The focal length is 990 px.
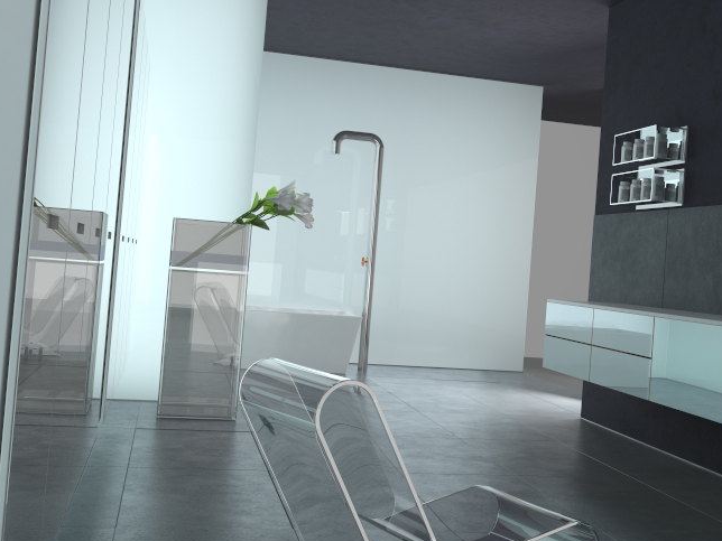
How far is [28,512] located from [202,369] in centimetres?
536

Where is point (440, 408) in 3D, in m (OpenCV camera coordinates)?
(0.72, 1.25, 9.04)

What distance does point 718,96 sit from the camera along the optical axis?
6993mm

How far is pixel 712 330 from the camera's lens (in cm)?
550

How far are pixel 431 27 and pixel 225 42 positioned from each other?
2784 mm

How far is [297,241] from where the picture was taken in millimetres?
12353

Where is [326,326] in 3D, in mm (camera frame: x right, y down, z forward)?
(-377, 626, 11249)

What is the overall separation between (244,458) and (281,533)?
1.69 meters

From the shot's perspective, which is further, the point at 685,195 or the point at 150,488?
the point at 685,195

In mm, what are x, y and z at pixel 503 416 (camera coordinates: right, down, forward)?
(1272, 1293, 8807)

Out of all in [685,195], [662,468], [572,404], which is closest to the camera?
[662,468]

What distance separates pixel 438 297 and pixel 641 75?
5089mm

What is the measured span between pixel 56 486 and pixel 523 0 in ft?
23.8

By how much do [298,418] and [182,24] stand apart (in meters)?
5.75

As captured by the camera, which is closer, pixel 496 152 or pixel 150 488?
pixel 150 488

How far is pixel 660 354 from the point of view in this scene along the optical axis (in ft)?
19.9

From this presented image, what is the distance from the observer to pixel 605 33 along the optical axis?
989 centimetres

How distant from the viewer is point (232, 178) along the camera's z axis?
839cm

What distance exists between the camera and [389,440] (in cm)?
332

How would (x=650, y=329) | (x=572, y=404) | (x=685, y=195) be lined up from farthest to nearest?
1. (x=572, y=404)
2. (x=685, y=195)
3. (x=650, y=329)

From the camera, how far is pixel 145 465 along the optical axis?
5880 millimetres

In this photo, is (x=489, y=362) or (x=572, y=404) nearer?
(x=572, y=404)

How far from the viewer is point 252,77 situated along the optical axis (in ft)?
27.6
